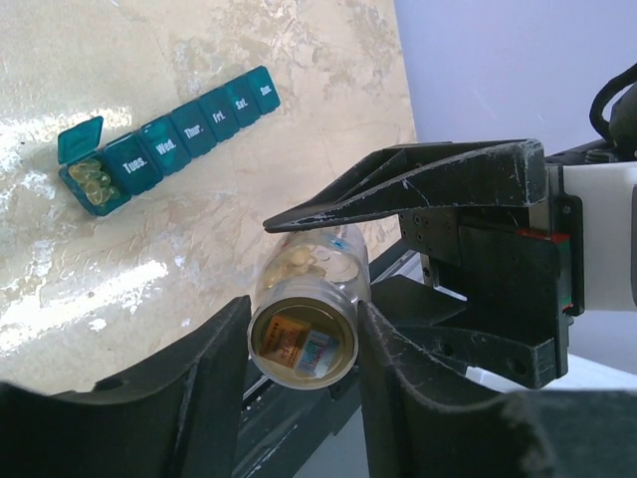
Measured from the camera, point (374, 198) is 168 millimeters away.
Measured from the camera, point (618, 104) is 179 millimeters away.
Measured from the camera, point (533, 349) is 148 millimeters away.
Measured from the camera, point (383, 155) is 208 millimeters away.
